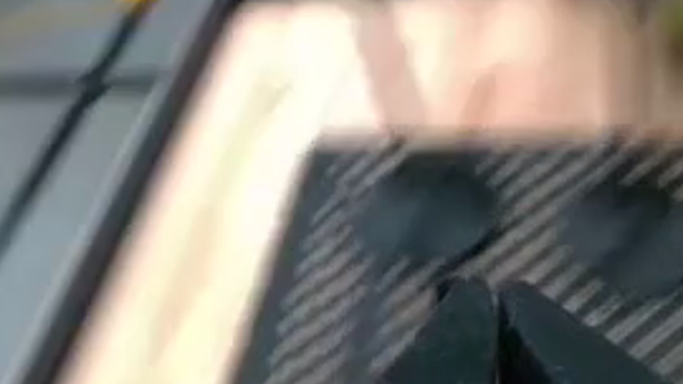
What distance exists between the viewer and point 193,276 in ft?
1.964

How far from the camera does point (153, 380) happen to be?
0.553 meters

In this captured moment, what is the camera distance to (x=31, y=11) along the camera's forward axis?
2.607 m

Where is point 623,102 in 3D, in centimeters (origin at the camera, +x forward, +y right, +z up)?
(58.8, 20.9, 6.6)

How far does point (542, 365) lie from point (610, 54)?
58.8 centimetres

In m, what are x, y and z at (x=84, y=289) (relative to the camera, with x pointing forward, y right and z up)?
(0.609, -0.182, -0.070)

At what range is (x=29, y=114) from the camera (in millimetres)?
2270

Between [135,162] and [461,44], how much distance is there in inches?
11.07

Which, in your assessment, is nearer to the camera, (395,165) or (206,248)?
(395,165)

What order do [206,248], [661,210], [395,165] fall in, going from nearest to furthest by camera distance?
[661,210]
[395,165]
[206,248]

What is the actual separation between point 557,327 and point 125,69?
7.589ft

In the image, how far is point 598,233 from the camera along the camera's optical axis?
349 mm

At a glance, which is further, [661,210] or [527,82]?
[527,82]

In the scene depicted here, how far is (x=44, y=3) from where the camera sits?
2.621 metres

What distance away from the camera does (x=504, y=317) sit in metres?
0.093

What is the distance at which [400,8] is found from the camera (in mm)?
728

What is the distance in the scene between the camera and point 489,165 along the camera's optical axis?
0.408 metres

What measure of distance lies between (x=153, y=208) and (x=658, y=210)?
41.6 cm

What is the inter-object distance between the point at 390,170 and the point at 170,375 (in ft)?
0.761

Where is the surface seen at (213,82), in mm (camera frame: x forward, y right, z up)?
(734, -110, 97)

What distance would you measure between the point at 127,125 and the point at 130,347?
1626 millimetres

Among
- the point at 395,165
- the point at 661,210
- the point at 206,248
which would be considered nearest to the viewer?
the point at 661,210
